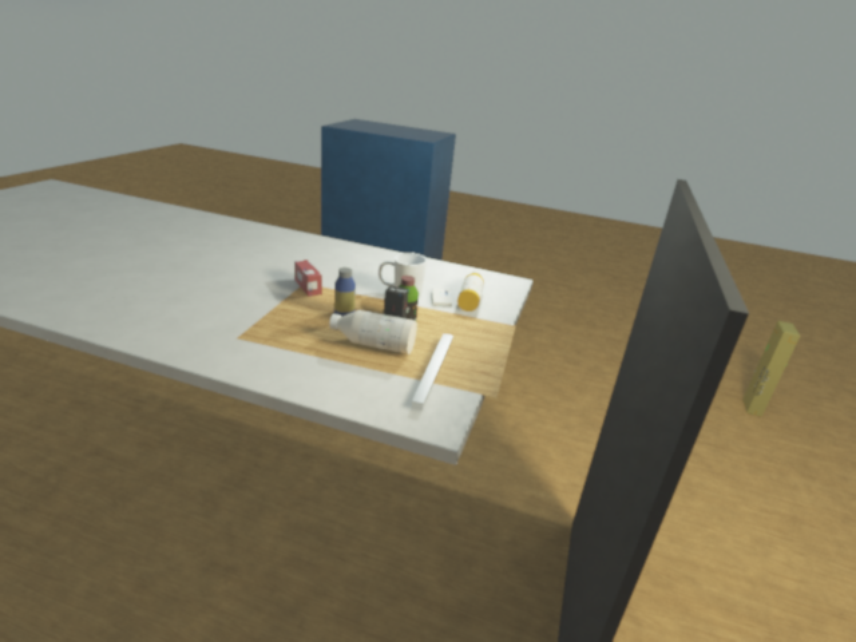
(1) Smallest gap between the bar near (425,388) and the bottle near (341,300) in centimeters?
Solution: Around 21.1cm.
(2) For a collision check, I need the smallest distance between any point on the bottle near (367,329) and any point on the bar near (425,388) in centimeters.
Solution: Around 5.0cm.
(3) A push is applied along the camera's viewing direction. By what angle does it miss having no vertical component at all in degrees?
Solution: Around 28°.
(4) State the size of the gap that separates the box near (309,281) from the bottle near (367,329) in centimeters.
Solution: Around 18.0cm.
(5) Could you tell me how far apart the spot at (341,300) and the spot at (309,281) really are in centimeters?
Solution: Around 12.9cm.
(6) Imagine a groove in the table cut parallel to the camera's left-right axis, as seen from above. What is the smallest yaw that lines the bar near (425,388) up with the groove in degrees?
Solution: Around 76°.
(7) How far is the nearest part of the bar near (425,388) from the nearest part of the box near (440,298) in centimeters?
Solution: Around 16.2cm.
